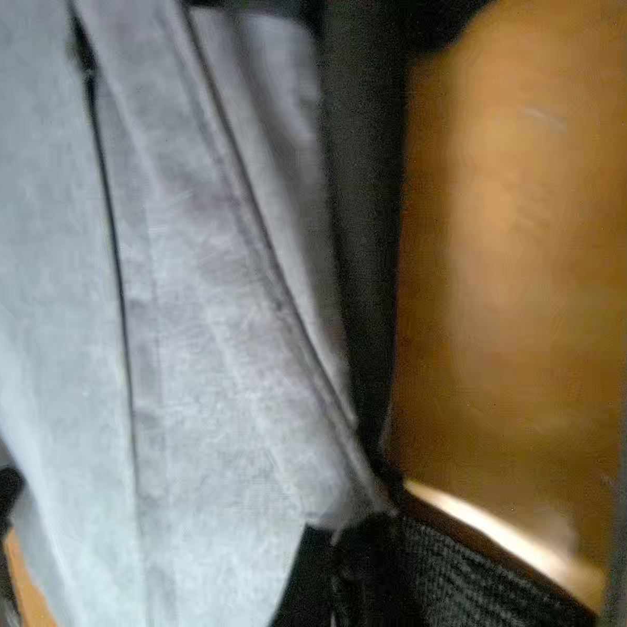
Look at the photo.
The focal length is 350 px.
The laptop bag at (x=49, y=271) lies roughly 13.0 cm from the fingertips.
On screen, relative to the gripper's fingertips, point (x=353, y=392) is higher.
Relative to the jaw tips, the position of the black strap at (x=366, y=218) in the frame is higher.
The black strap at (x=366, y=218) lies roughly 7.3 cm from the fingertips.
